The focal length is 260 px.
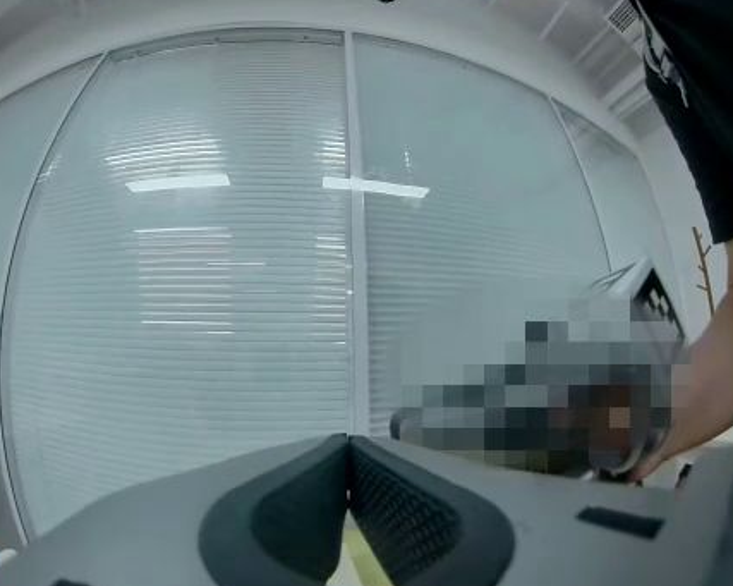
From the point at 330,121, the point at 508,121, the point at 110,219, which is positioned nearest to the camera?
the point at 110,219

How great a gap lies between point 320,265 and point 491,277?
51.8 centimetres

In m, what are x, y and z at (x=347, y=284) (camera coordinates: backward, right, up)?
(-0.646, -0.047, 0.022)

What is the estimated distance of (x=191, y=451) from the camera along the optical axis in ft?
1.553

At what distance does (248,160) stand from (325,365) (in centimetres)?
60.2

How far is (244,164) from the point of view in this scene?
0.646m

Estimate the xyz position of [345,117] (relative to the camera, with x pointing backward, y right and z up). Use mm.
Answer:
(-760, -59, 573)

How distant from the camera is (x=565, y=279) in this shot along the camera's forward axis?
0.859m

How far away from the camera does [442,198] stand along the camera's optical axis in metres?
0.782

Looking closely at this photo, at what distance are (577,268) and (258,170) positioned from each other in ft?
3.900

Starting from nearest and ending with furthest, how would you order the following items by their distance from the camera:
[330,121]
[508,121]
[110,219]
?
[110,219] → [330,121] → [508,121]

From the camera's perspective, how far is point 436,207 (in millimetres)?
770

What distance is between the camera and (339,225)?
67.3 cm

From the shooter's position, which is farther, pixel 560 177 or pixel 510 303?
pixel 560 177

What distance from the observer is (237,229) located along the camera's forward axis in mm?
606

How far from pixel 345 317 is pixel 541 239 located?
77.9 centimetres

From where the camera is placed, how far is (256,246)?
0.610m

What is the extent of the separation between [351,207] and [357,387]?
47.1 cm

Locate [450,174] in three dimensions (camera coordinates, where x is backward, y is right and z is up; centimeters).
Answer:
(-81.5, 28.3, 39.6)

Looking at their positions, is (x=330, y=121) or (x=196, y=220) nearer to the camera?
(x=196, y=220)

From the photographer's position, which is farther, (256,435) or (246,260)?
(246,260)

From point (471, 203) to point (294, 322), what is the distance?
66.5 cm

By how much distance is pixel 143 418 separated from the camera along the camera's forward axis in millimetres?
457
